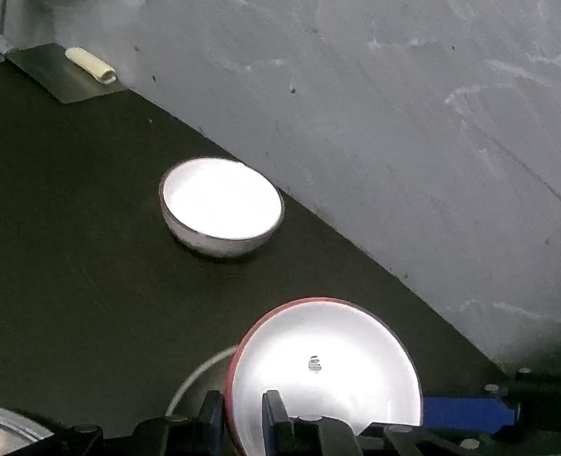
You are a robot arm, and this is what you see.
Prompt: Can you tell if pixel (165,9) is closer to the camera than pixel (497,169)? True or false?
Response: false

Prompt: Tell me how far into the scene pixel (275,207) sits, measured from the camera. Reply in plain English.
Response: The camera is 12.0 inches from pixel (275,207).

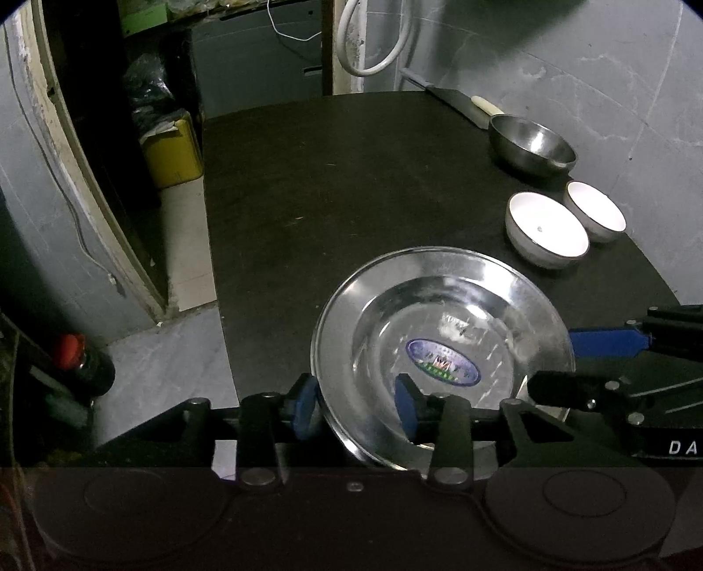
Prompt: Can you tell if pixel (139,117) is closer to the camera than pixel (263,222)? True or false?
Response: false

Prompt: Tell me how far into the scene pixel (262,31) sits, measured from the camera. Reply in plain English.
Response: The camera is 29.5 inches from pixel (262,31).

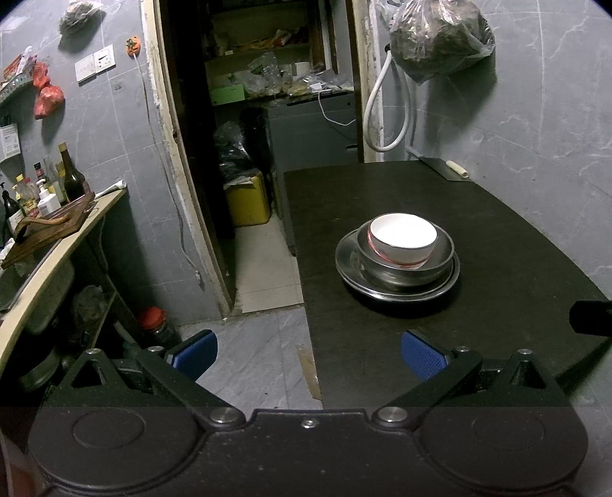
Prompt: Can you tell if pixel (202,33) is closer to the camera than pixel (116,86)? True or false?
Response: false

Prompt: Tell me how far into the scene pixel (146,223) sits, measured from the camera. Reply in plain English.
Response: The camera is 39.8 inches from pixel (146,223).

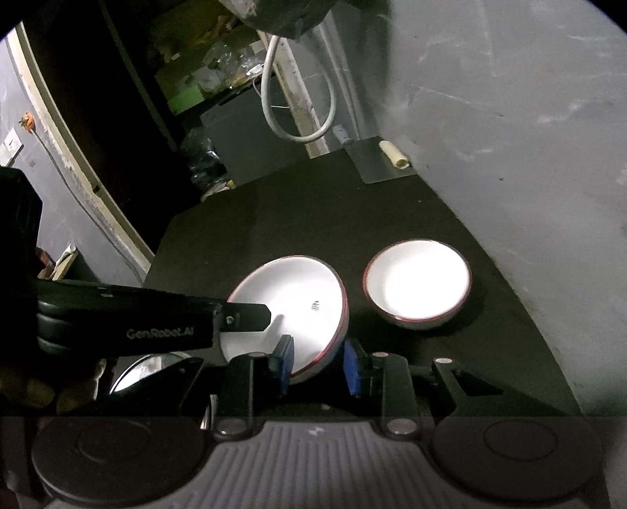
Prompt: Can you tell if pixel (366,217) is closer to the camera than pixel (468,94)? True or false?
Response: false

Prompt: Tell me how far into the scene pixel (253,69) sits, measured from the camera. Reply in plain English.
Response: The camera is 40.3 inches from pixel (253,69).

